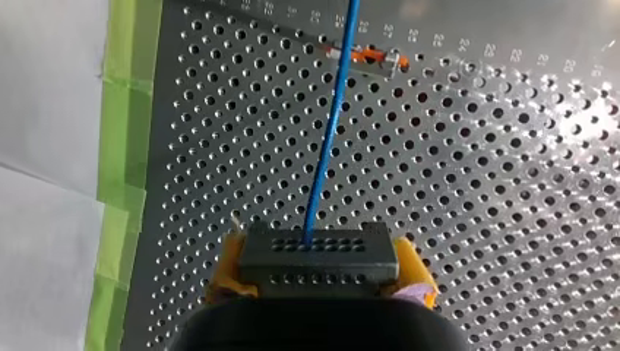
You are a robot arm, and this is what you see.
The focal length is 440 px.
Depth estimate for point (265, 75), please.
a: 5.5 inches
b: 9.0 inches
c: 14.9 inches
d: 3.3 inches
c: 14.9 inches
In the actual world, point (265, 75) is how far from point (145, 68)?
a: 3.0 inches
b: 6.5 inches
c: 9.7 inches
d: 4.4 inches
d: 4.4 inches
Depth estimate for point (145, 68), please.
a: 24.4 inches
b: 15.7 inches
b: 15.7 inches
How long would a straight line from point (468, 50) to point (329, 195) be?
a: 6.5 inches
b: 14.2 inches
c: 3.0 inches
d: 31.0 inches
a: 6.5 inches
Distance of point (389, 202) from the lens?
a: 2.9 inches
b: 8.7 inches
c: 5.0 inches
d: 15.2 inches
d: 15.2 inches
